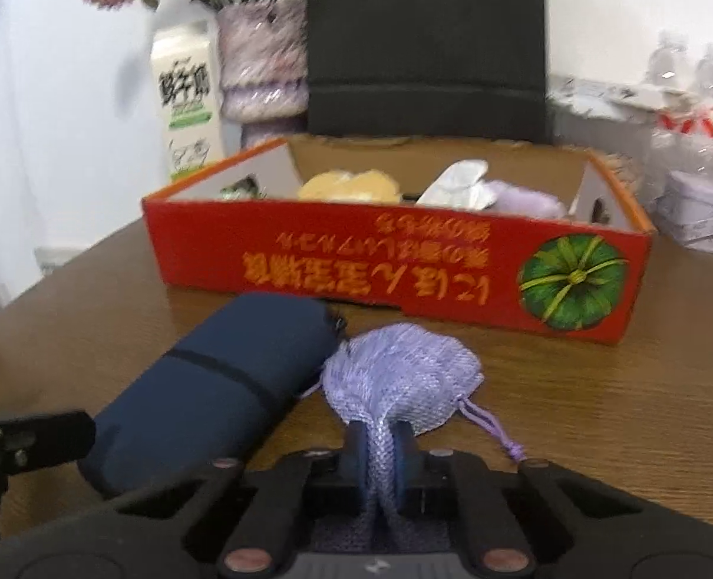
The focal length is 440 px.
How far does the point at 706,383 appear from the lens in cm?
18.5

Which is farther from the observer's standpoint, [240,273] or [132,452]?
[240,273]

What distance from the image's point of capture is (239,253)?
0.924 ft

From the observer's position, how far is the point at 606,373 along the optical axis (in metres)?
0.20

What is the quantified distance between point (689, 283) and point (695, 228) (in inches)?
3.87

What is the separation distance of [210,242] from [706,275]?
16.00 inches

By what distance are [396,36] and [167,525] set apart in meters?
0.46

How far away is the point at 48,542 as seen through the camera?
0.05 m

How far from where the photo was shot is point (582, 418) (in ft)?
0.59

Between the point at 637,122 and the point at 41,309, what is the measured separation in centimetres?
58.3

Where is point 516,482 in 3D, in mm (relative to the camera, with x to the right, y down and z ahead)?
(33, 39, 79)

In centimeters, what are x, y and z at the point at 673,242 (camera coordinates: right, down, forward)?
(31.5, -5.4, 35.3)

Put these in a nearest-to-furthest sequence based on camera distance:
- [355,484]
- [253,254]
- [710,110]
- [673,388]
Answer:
[355,484] → [673,388] → [253,254] → [710,110]

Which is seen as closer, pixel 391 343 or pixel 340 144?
pixel 391 343

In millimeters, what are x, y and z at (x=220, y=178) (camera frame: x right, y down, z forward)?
(-123, -102, 374)

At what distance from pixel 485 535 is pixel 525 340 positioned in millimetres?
193

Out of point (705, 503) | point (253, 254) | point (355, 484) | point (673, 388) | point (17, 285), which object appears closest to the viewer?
point (355, 484)

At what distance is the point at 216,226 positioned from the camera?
0.904ft

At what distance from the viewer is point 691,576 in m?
0.04

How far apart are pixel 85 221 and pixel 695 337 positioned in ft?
3.59

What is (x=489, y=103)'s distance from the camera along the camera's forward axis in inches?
15.43

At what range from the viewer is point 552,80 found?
374 millimetres

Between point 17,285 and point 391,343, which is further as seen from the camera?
point 17,285
